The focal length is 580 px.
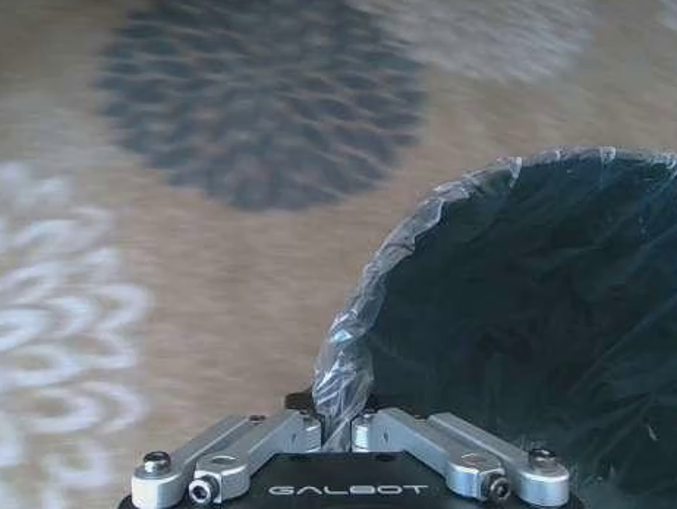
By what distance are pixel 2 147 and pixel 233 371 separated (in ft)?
1.09

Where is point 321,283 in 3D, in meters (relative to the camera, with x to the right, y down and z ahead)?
(-0.017, 0.028, 0.553)

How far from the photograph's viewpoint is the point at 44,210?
0.54 m

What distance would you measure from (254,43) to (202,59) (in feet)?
0.22

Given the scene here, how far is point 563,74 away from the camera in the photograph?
758 mm

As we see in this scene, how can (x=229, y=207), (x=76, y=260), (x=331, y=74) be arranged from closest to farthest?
(x=76, y=260) < (x=229, y=207) < (x=331, y=74)

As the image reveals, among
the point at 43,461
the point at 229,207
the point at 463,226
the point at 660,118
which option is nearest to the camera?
the point at 463,226

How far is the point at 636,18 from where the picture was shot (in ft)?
2.76

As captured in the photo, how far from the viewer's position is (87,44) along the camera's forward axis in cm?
64.8

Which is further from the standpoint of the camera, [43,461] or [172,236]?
[172,236]

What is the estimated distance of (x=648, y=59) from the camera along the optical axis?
0.80 metres

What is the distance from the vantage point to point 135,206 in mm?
558

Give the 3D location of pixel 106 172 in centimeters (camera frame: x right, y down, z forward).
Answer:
(-23.5, -8.3, 57.0)

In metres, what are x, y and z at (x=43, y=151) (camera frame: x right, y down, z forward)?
(-0.301, -0.105, 0.570)

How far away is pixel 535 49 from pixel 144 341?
2.012ft

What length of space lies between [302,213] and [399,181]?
0.379ft

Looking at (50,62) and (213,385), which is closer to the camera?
(213,385)

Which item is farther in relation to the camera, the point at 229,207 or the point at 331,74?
the point at 331,74

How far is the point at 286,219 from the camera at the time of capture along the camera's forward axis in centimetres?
58.2

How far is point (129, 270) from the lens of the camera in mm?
524

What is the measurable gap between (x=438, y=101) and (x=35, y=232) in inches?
18.36

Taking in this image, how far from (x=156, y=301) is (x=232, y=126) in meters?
0.22

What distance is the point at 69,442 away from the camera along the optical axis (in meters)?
0.44
